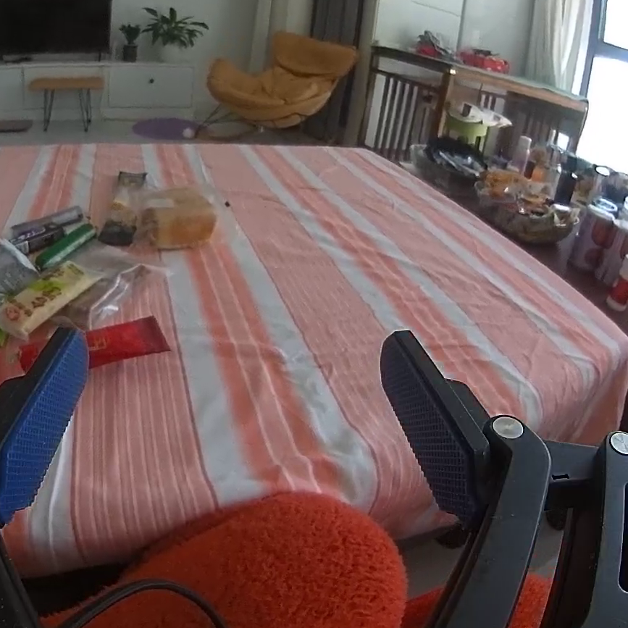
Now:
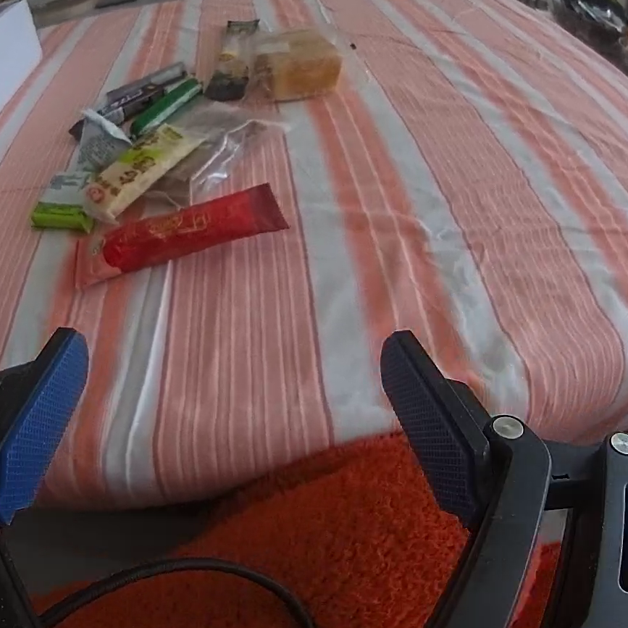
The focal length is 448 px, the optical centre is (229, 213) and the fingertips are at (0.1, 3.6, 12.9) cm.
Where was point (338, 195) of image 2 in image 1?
[210, 329]
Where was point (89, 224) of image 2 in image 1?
[3, 338]
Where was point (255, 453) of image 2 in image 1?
[156, 519]
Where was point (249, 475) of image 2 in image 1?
[153, 536]
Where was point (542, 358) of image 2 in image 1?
[385, 441]
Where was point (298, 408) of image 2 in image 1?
[187, 486]
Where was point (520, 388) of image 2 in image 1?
[368, 465]
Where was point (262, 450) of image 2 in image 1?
[162, 516]
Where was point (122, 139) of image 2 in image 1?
[32, 269]
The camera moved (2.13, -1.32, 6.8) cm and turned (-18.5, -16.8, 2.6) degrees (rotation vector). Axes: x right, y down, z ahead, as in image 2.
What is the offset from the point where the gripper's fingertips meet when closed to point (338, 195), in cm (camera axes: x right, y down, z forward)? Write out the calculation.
Same point in image 1: (210, 329)
Lens distortion: too large to triangulate
Depth ≈ 31.2 cm
Right of the camera ≈ 7.8 cm
Down from the camera ≈ -1.2 cm
From the fingertips = (right, down, depth) - fingertips = (7.8, -1.2, 31.2) - (0.1, 3.6, 12.9) = (7.7, -4.8, 18.3) cm
Between the fingers? no
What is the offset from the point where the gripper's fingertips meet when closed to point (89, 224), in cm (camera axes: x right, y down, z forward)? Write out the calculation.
Same point in image 1: (3, 338)
Lens distortion: too large to triangulate
Depth ≈ 30.9 cm
Right of the camera ≈ -10.0 cm
Down from the camera ≈ 0.8 cm
From the fingertips = (right, down, depth) - fingertips = (-10.0, 0.8, 30.9) - (0.1, 3.6, 12.9) = (-10.1, -2.8, 18.0) cm
Between the fingers? no
